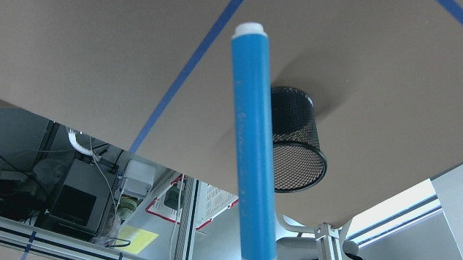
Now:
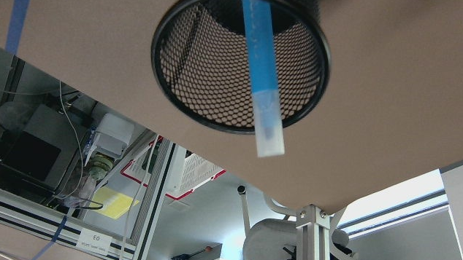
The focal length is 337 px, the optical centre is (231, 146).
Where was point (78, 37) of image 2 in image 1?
[176, 139]
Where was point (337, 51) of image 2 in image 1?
[328, 135]
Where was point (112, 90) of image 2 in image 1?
[191, 165]
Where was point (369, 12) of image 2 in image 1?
[342, 117]
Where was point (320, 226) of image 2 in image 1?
[333, 237]
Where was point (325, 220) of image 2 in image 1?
[335, 232]
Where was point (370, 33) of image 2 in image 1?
[345, 126]
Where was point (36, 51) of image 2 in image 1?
[147, 148]
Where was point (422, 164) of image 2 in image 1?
[391, 189]
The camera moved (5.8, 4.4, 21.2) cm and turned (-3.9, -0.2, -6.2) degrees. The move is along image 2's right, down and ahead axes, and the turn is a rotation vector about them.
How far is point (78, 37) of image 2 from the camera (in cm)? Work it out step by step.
Match in image 1: (176, 139)
Lens distortion: small
Without the rotation = (176, 139) rotated by (3.9, 0.2, 6.2) degrees = (179, 110)
Shift in x = 179 − 78 = 101 px
Pixels from centre = 179 − 231 = -52 px
Depth = (focal length × move right − pixels from centre × move ahead) ÷ shift = (337 × 5.8 − (-52) × 21.2) ÷ 101 = (1954.6 − (-1102.4)) ÷ 101 = 3057 ÷ 101 = 30.3 cm
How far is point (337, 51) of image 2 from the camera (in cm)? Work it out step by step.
Match in image 1: (328, 135)
Lens distortion: small
Without the rotation = (328, 135) rotated by (3.9, 0.2, 6.2) degrees = (331, 123)
Shift in y = 123 − 51 = 72 px
Pixels from centre = 123 − 146 = -23 px
Depth = (focal length × move down − pixels from centre × move ahead) ÷ shift = (337 × 4.4 − (-23) × 21.2) ÷ 72 = (1482.8 − (-487.6)) ÷ 72 = 1970.4 ÷ 72 = 27.4 cm
